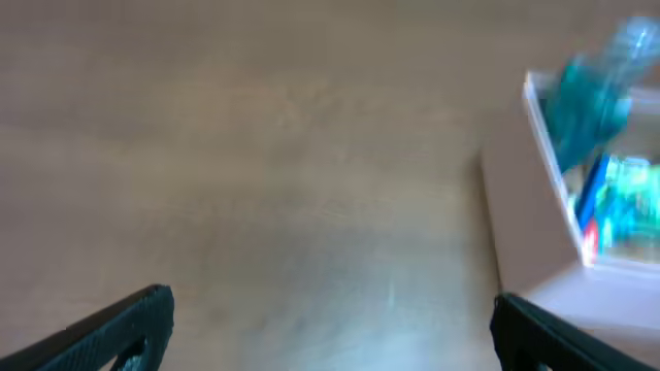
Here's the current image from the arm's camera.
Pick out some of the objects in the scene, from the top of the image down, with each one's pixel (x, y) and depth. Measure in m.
1. blue green package: [626, 216], 0.311 m
2. white box: [537, 239], 0.250 m

